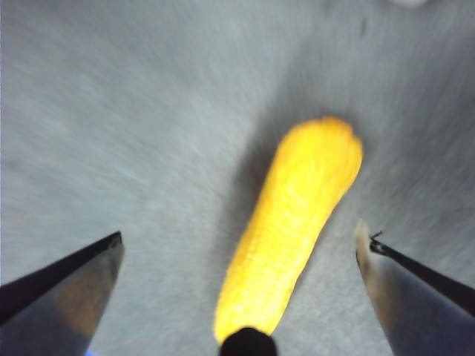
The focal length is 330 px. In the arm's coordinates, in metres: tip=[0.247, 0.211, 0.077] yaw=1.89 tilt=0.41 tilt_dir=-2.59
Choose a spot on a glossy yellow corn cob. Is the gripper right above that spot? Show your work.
Glossy yellow corn cob: pixel (293, 231)
Going straight down, the gripper lands at: (248, 232)
Error right in the image ≈ 0.021 m
Error up in the image ≈ 0.003 m
Image right, in the arm's axes = (cos(yaw), sin(yaw)) = (cos(1.89), sin(1.89)) = (-0.314, 0.949)
Image up, in the arm's axes = (-sin(yaw), cos(yaw)) = (-0.949, -0.314)
Move = error right × image right + error up × image up = 0.021 × (-0.314, 0.949) + 0.003 × (-0.949, -0.314) = (-0.009, 0.019) m
Goal = tip + move = (0.247, 0.211) + (-0.009, 0.019) = (0.238, 0.230) m
Distance to move = √((-0.009)² + 0.019²) = 0.021 m
Lined up (within 0.02 m)? 0.021 ≥ 0.02, so no
